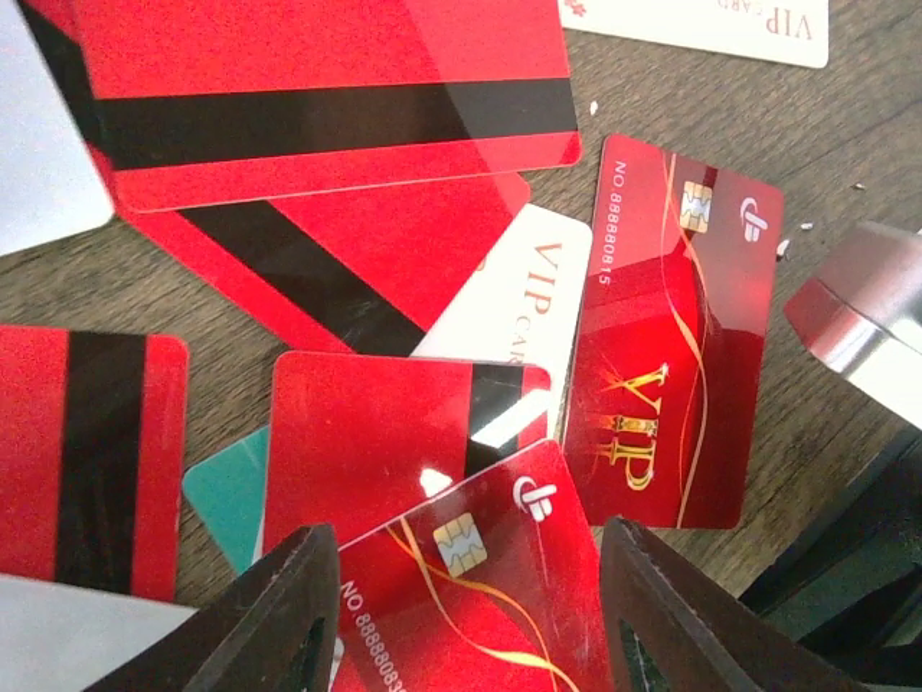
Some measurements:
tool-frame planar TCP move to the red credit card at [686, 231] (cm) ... 5.0 to the right / 4.2 up
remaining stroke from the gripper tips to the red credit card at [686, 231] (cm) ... 5.7
